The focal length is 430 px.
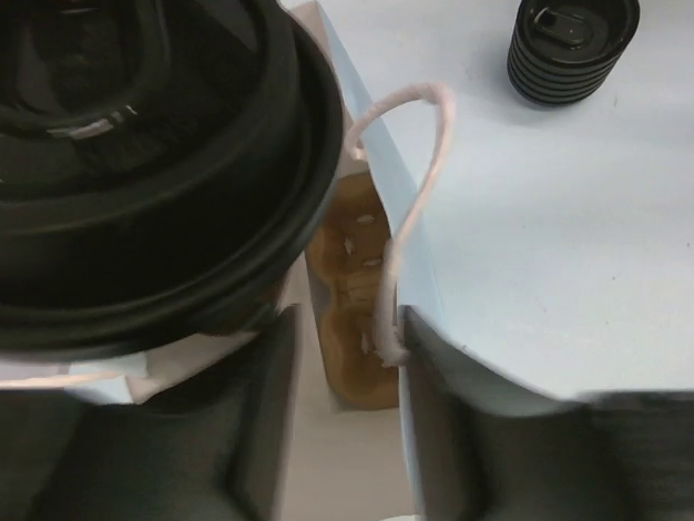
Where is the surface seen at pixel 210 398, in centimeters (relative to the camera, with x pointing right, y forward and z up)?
(-2.3, 7.3, -2.3)

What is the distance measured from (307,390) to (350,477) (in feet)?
0.31

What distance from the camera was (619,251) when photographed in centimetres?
38.1

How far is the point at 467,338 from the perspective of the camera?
409 millimetres

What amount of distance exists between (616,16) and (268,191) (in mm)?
406

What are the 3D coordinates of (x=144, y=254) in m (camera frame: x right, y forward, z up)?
(-0.027, 0.058, 0.001)

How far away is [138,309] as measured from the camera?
2.39 inches

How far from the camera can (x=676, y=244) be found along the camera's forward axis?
0.37 meters

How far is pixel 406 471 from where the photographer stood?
41.0cm

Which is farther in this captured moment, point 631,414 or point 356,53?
point 356,53

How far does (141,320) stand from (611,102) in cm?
46.1

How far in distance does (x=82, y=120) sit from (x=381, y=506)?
0.44 metres

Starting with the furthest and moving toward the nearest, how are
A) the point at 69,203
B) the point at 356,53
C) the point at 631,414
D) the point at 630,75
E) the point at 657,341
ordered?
the point at 356,53 → the point at 630,75 → the point at 657,341 → the point at 69,203 → the point at 631,414

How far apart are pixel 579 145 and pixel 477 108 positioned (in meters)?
0.10

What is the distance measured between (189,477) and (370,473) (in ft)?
1.34

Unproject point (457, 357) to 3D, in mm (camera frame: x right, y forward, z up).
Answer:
(25, 97, -22)

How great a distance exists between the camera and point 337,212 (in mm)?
438

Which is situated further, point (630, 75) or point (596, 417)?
point (630, 75)

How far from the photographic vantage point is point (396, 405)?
40.9 cm

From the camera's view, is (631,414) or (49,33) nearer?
(631,414)

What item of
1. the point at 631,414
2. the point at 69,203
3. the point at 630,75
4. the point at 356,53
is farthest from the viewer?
the point at 356,53

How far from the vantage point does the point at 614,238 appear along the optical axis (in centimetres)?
38.3

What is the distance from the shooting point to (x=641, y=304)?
37.2 centimetres
